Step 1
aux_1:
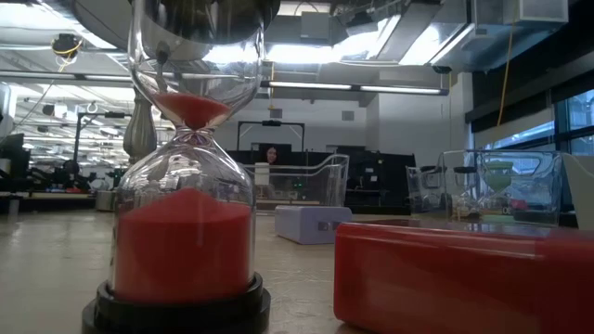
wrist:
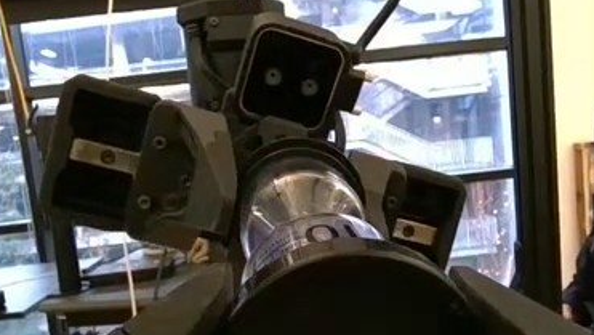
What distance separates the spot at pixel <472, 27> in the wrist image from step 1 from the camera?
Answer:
345 cm.
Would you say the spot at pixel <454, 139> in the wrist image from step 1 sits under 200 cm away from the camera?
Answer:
No.
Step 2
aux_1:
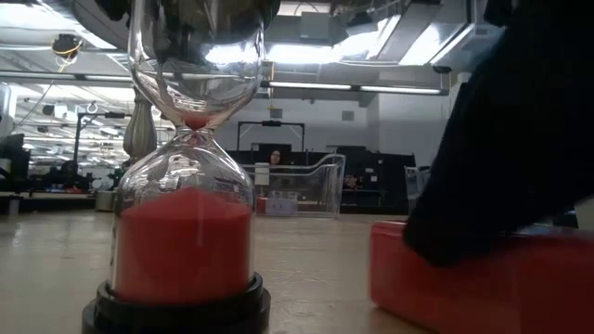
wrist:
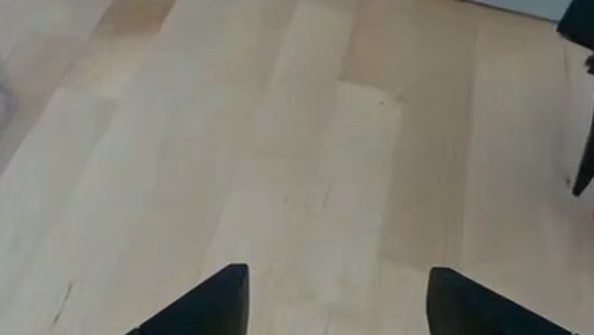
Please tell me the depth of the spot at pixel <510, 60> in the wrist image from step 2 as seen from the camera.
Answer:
40 cm.
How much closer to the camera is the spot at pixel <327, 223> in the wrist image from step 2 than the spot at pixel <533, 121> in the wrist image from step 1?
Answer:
25 cm.
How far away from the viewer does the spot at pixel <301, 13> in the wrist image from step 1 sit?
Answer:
339 cm.
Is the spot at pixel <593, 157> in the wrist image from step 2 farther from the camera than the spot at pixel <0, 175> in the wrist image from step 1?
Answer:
No.
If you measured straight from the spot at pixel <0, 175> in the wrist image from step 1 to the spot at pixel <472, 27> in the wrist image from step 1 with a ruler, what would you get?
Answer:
328 cm.
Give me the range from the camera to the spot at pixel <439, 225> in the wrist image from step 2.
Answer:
31 cm.
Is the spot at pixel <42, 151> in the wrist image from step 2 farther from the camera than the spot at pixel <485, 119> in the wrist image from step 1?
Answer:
No.
